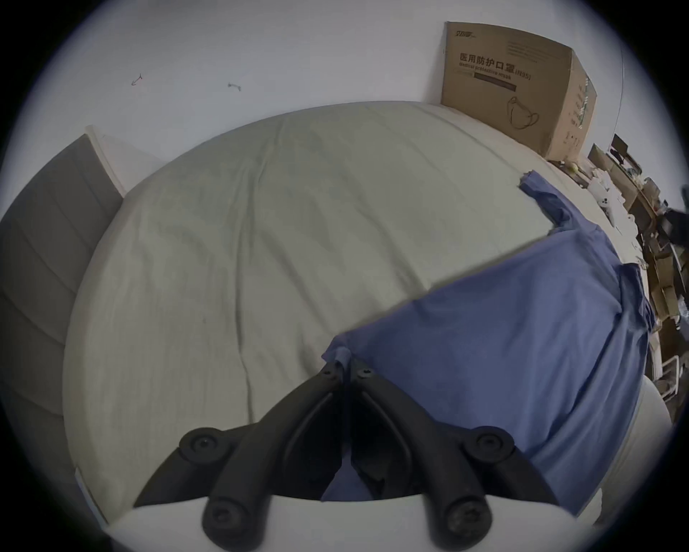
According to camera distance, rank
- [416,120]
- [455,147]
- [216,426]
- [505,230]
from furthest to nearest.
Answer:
[416,120]
[455,147]
[505,230]
[216,426]

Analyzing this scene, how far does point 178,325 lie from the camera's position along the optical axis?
14.2 centimetres

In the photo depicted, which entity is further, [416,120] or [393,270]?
[416,120]

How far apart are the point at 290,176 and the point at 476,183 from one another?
0.27 metres

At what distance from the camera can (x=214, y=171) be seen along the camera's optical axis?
313mm

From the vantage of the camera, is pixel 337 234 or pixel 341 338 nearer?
pixel 341 338

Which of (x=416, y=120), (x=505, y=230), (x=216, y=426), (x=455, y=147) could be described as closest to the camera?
(x=216, y=426)

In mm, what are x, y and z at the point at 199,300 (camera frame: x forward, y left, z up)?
(156, 133, -21)

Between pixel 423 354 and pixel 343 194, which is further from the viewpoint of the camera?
pixel 343 194

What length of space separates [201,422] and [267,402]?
0.200 feet

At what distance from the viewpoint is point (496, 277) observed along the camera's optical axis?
5.94 inches

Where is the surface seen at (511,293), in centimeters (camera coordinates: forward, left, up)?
(14.0, -14.7, -1.4)

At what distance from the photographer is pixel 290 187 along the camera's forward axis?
0.24 metres

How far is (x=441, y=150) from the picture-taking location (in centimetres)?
30.3

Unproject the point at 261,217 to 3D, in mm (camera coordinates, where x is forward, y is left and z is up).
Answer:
(210, 93, 67)

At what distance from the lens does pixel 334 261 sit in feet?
0.56

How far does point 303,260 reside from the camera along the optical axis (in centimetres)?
17.3

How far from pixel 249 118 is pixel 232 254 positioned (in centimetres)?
69.8

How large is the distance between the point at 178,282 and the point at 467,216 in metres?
0.32

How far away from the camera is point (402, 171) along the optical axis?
0.25m

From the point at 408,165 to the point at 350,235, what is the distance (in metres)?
0.17

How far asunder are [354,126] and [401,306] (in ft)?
1.43

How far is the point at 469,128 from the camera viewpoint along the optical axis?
17.06 inches
